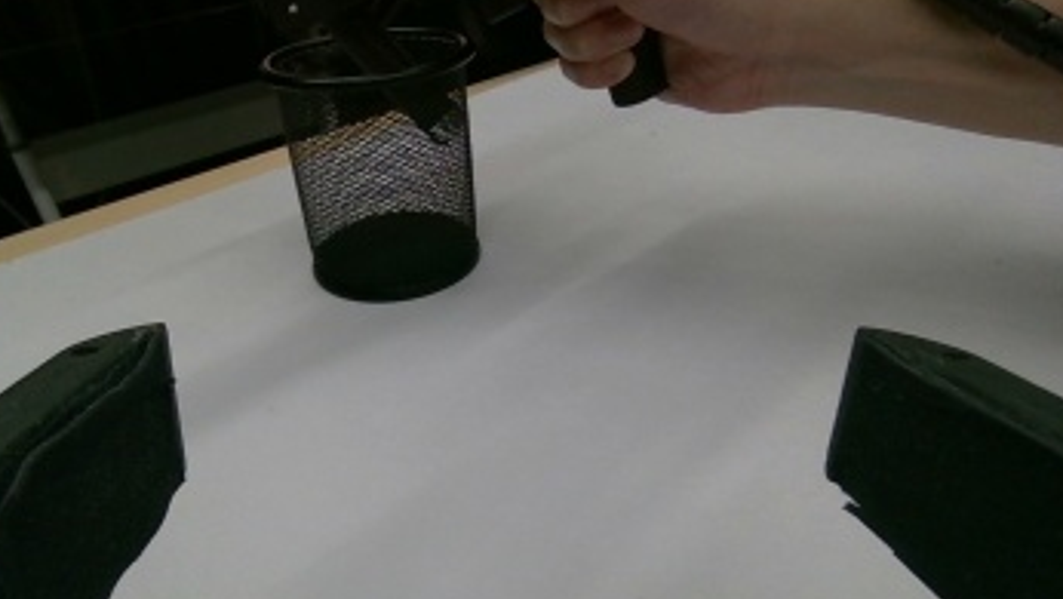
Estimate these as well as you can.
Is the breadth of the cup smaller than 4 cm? no
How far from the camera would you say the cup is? 26.9 cm
